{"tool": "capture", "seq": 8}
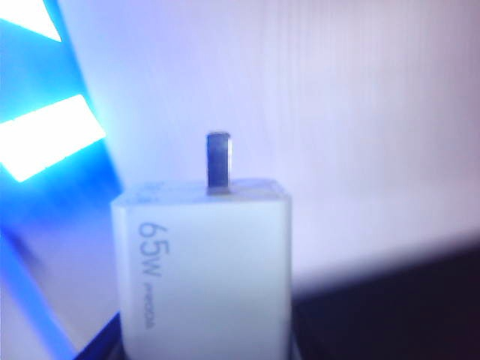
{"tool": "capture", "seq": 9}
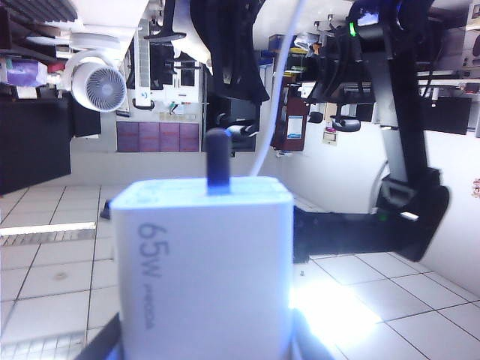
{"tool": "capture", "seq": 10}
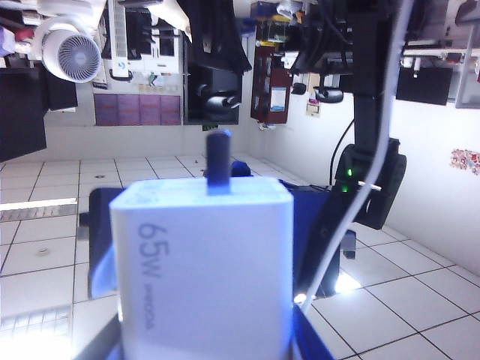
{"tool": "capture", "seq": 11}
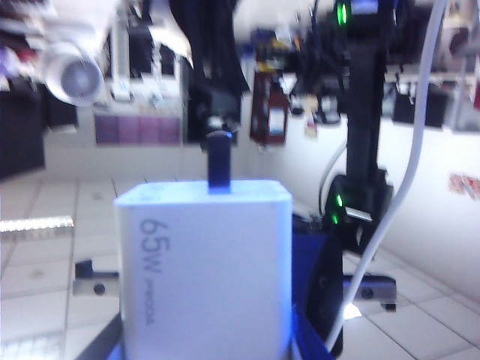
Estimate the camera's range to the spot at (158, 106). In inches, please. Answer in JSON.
{"value_in": 225.1}

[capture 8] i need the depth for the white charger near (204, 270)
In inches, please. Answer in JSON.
{"value_in": 3.0}

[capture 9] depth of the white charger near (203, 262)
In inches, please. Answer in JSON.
{"value_in": 3.1}

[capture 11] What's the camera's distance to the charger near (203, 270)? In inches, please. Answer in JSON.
{"value_in": 3.1}

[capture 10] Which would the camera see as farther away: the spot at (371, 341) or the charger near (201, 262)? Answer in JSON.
{"value": "spot at (371, 341)"}

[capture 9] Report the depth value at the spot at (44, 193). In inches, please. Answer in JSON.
{"value_in": 208.9}

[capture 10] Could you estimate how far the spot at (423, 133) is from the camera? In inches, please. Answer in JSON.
{"value_in": 149.8}

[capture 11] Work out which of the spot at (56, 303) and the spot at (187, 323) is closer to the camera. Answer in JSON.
{"value": "spot at (187, 323)"}

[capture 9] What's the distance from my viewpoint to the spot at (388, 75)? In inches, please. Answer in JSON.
{"value_in": 16.5}

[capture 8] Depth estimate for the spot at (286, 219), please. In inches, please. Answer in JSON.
{"value_in": 3.1}

